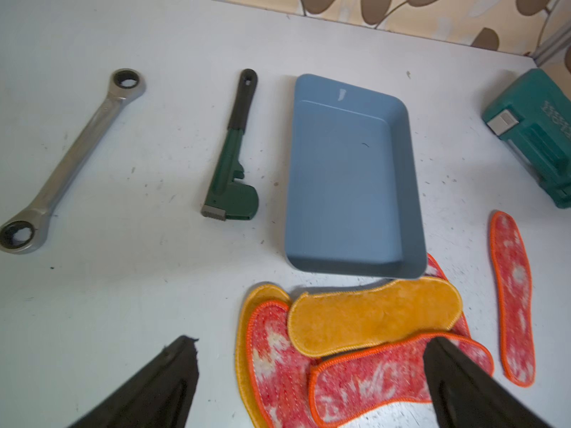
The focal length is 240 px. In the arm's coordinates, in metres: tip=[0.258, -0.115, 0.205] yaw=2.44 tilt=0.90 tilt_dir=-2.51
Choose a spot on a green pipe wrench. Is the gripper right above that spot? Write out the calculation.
Green pipe wrench: pixel (232, 159)
Where the gripper would land: (264, 330)
Error right in the image ≈ -0.055 m
Error up in the image ≈ 0.188 m
Image right, in the arm's axes = (cos(yaw), sin(yaw)) = (cos(2.44), sin(2.44)) = (-0.764, 0.645)
Image up, in the arm's axes = (-sin(yaw), cos(yaw)) = (-0.645, -0.764)
Move = error right * image right + error up * image up = -0.055 * (-0.764, 0.645) + 0.188 * (-0.645, -0.764) = (-0.079, -0.179) m
Goal = tip + move = (0.258, -0.115) + (-0.079, -0.179) = (0.179, -0.294) m
Length of the move = sqrt((-0.079)^2 + (-0.179)^2) = 0.196 m
Lined up (within 0.02 m)? 0.196 >= 0.02, so no
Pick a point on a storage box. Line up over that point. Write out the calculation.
Storage box: pixel (349, 177)
Where the gripper would land: (264, 330)
Error right in the image ≈ 0.112 m
Error up in the image ≈ 0.196 m
Image right, in the arm's axes = (cos(yaw), sin(yaw)) = (cos(2.44), sin(2.44)) = (-0.764, 0.645)
Image up, in the arm's axes = (-sin(yaw), cos(yaw)) = (-0.645, -0.764)
Move = error right * image right + error up * image up = 0.112 * (-0.764, 0.645) + 0.196 * (-0.645, -0.764) = (-0.212, -0.078) m
Goal = tip + move = (0.258, -0.115) + (-0.212, -0.078) = (0.046, -0.193) m
Length of the move = sqrt((-0.212)^2 + (-0.078)^2) = 0.226 m
Lined up already (within 0.02 m)? 0.226 >= 0.02, so no
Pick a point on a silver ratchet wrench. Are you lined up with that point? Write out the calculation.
Silver ratchet wrench: pixel (69, 159)
Where the gripper would land: (264, 330)
Error right in the image ≈ -0.226 m
Error up in the image ≈ 0.165 m
Image right, in the arm's axes = (cos(yaw), sin(yaw)) = (cos(2.44), sin(2.44)) = (-0.764, 0.645)
Image up, in the arm's axes = (-sin(yaw), cos(yaw)) = (-0.645, -0.764)
Move = error right * image right + error up * image up = -0.226 * (-0.764, 0.645) + 0.165 * (-0.645, -0.764) = (0.066, -0.272) m
Goal = tip + move = (0.258, -0.115) + (0.066, -0.272) = (0.324, -0.387) m
Length of the move = sqrt(0.066^2 + (-0.272)^2) = 0.280 m
Lined up (within 0.02 m)? 0.280 >= 0.02, so no
